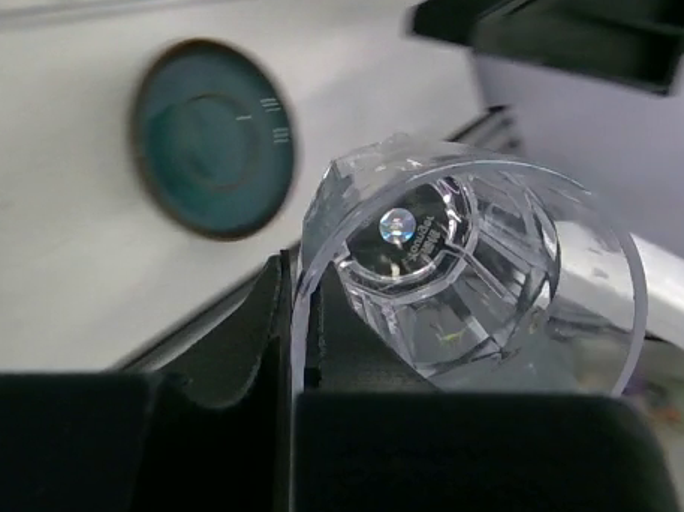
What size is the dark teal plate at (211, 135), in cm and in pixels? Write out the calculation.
Actual size ≈ 13.8 cm
Opposite edges: (213, 42), (213, 237)
Size in the image = 237 − 42 = 195 px
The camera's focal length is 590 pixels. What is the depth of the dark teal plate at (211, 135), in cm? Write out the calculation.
Depth = focal length × actual size ÷ size in the image = 590 × 13.8 ÷ 195 = 41.8 cm
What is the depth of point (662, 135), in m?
0.66
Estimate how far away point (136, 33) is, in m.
0.38
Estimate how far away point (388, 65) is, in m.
0.58
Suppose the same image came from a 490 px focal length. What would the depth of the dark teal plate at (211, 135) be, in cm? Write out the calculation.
Depth = focal length × actual size ÷ size in the image = 490 × 13.8 ÷ 195 = 34.7 cm
